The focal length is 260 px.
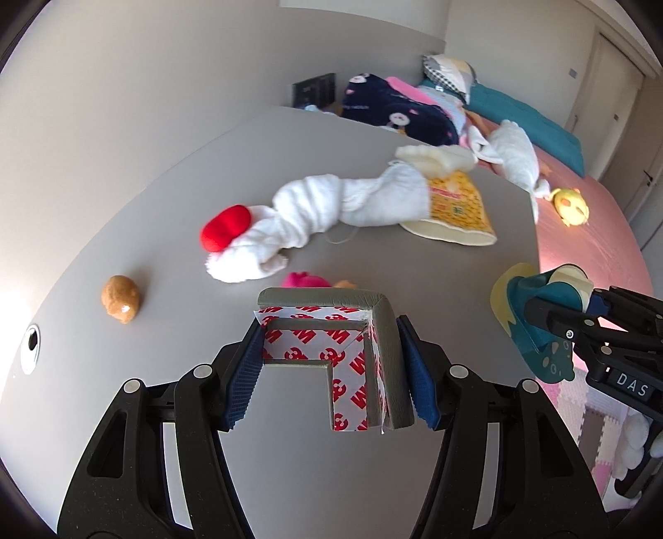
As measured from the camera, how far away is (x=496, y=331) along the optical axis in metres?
0.183

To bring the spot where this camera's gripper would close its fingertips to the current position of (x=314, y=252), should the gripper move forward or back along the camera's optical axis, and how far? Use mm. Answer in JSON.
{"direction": "forward", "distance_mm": 91}

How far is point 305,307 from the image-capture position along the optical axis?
100mm

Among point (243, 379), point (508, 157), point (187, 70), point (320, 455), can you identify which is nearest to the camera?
point (243, 379)

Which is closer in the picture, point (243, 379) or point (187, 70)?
point (243, 379)

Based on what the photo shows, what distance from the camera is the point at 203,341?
16.7 centimetres

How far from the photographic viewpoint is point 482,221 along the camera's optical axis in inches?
9.00

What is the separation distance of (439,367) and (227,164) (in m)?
0.333

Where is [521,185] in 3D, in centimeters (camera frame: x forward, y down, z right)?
(68.7, -27.4, 66.5)

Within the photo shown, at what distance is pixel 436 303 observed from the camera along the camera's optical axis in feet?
0.646

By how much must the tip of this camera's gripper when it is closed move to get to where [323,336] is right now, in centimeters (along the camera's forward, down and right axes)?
(-2.5, -0.4, -0.3)

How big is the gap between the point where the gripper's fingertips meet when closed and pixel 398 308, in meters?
0.082

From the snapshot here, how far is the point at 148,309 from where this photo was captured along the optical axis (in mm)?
176

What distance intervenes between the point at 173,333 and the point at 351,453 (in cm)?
15.6

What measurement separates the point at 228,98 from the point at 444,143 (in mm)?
456

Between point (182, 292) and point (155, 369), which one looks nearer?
point (155, 369)

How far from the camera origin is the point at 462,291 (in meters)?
0.205

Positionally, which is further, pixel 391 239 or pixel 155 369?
pixel 391 239

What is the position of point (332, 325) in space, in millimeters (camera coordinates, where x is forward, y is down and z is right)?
(107, 26, 0)

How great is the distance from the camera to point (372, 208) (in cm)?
21.1

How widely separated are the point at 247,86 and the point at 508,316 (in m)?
0.479

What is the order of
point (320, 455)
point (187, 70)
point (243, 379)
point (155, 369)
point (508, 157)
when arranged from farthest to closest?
point (508, 157)
point (187, 70)
point (155, 369)
point (320, 455)
point (243, 379)

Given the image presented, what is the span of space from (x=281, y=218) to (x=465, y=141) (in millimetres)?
956

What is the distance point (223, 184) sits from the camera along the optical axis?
0.908ft

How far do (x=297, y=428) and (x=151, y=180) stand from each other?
351 mm

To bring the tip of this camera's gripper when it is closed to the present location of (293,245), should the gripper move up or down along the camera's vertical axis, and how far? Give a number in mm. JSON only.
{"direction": "up", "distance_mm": 50}

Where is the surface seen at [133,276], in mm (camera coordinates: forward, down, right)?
(193, 13, -194)
